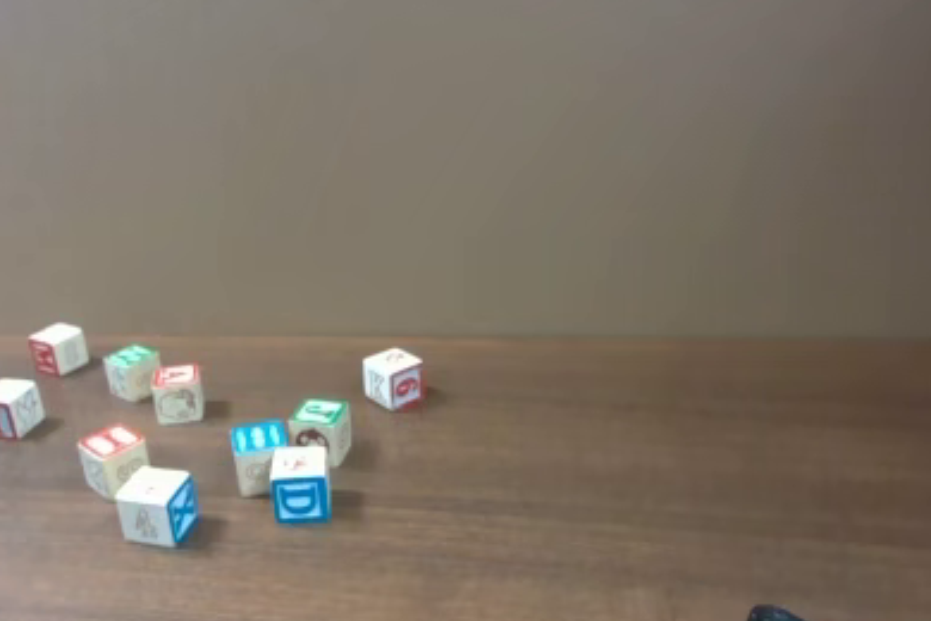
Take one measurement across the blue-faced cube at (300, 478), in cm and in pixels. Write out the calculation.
Real size ~ 3.9 cm
Endpoints: (300, 447), (300, 521)
Size in the image = 521 - 447 = 74 px
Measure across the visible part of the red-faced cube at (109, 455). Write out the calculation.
Real size ~ 3.8 cm
Endpoints: (88, 481), (132, 430)
Size in the image = sqrt((132 - 88)**2 + (481 - 430)**2) = 67 px
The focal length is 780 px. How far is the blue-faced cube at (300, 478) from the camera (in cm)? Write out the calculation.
Distance from the camera = focal length * real size / size in the image = 780 * 3.9 / 74 = 41.1 cm
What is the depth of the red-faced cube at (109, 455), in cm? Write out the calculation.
Distance from the camera = focal length * real size / size in the image = 780 * 3.8 / 67 = 44.2 cm
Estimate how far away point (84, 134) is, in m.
0.610
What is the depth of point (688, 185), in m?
0.558
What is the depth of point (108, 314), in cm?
68.0
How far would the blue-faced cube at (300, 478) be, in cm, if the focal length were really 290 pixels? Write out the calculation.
Distance from the camera = focal length * real size / size in the image = 290 * 3.9 / 74 = 15.3 cm
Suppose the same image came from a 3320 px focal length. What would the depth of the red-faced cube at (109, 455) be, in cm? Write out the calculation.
Distance from the camera = focal length * real size / size in the image = 3320 * 3.8 / 67 = 188.3 cm
